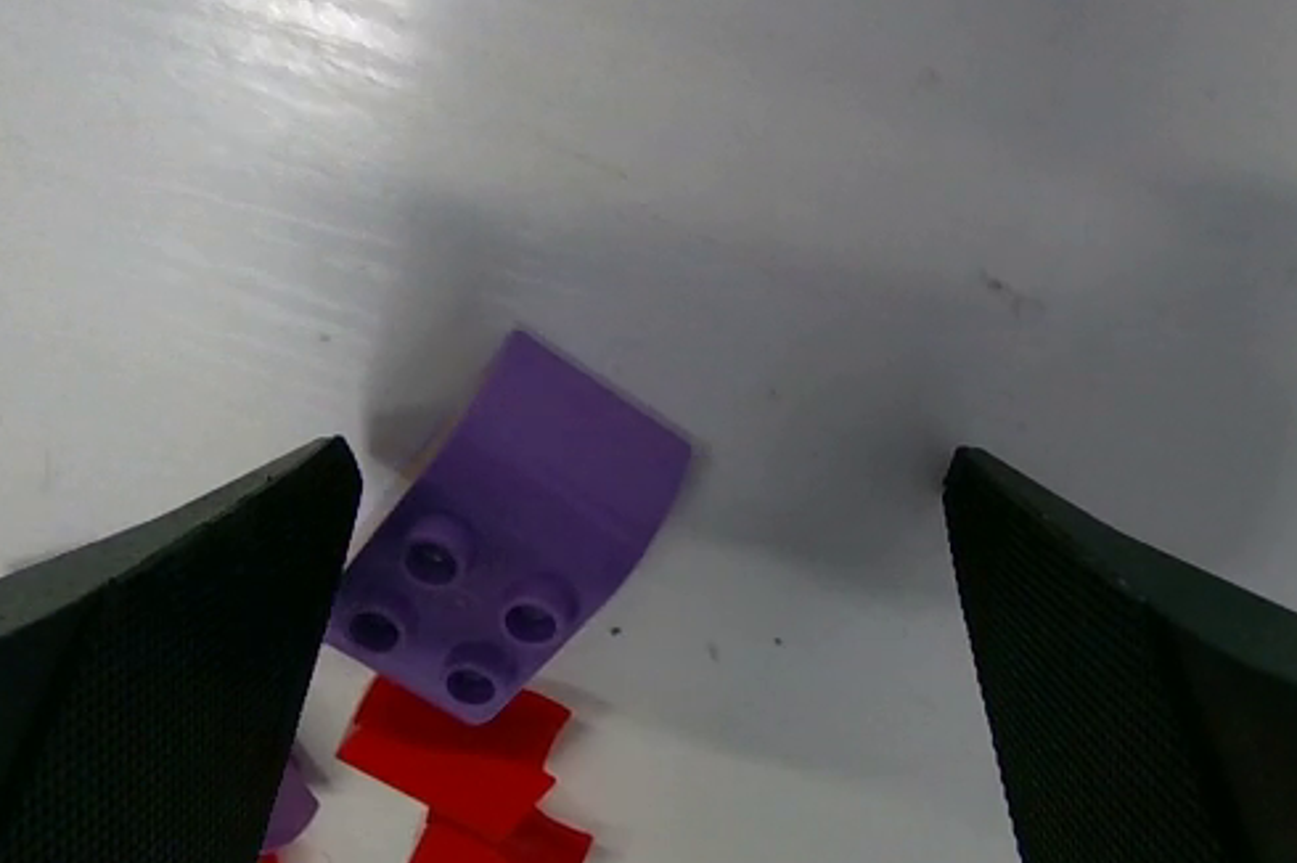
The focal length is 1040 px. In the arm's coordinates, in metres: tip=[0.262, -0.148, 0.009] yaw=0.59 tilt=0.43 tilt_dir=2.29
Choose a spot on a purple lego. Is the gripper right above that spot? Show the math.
Purple lego: pixel (546, 491)
Going straight down, the gripper lands at: (645, 460)
Error right in the image ≈ -0.012 m
Error up in the image ≈ 0.004 m
Image right, in the arm's axes = (cos(yaw), sin(yaw)) = (cos(0.59), sin(0.59)) = (0.831, 0.556)
Image up, in the arm's axes = (-sin(yaw), cos(yaw)) = (-0.556, 0.831)
Move = error right × image right + error up × image up = -0.012 × (0.831, 0.556) + 0.004 × (-0.556, 0.831) = (-0.012, -0.003) m
New position = tip + move = (0.262, -0.148) + (-0.012, -0.003) = (0.250, -0.151) m
Distance to move = √((-0.012)² + (-0.003)²) = 0.012 m
Lined up (within 0.02 m)? 0.012 < 0.02, so yes
